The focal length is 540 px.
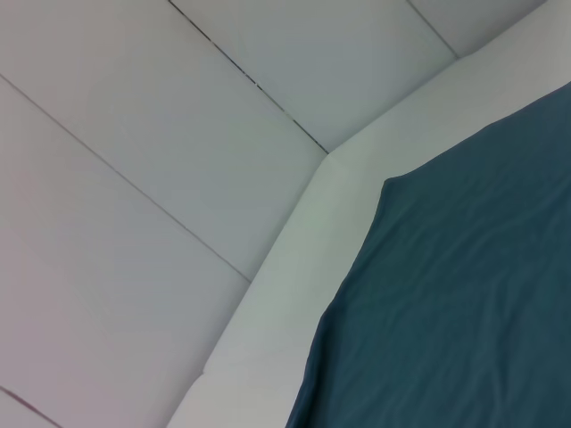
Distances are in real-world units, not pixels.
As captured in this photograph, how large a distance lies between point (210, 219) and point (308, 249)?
0.779 ft

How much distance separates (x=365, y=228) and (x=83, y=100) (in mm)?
562

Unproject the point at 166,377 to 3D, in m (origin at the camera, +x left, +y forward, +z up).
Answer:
(0.206, 0.903, -0.268)

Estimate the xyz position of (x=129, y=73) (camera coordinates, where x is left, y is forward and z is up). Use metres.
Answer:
(0.305, 1.034, 0.272)

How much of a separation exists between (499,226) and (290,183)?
70.8 cm

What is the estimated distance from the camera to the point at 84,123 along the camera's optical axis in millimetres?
956

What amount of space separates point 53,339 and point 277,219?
48.4 centimetres

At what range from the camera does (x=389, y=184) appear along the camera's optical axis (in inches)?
30.29

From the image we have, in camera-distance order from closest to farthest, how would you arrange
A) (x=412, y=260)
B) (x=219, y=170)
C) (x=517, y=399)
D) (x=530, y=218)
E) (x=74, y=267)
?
(x=517, y=399) → (x=530, y=218) → (x=412, y=260) → (x=74, y=267) → (x=219, y=170)

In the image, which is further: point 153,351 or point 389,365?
point 153,351

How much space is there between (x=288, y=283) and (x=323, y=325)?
0.249 meters

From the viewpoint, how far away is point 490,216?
527mm

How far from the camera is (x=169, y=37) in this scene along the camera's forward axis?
1.102 metres

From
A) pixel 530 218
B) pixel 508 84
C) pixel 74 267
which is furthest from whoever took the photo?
pixel 74 267

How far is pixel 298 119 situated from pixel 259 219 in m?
0.265

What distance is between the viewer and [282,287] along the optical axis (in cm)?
86.8

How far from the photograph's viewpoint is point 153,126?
1030mm

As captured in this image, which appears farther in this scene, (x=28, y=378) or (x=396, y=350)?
(x=28, y=378)

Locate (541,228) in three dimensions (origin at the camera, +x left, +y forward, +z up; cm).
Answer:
(-20.8, 45.4, -1.0)

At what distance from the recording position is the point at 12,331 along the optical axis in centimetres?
80.1

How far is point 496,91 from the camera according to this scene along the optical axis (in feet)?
2.383

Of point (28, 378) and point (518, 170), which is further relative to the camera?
point (28, 378)

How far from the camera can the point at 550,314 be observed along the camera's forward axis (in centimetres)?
38.1
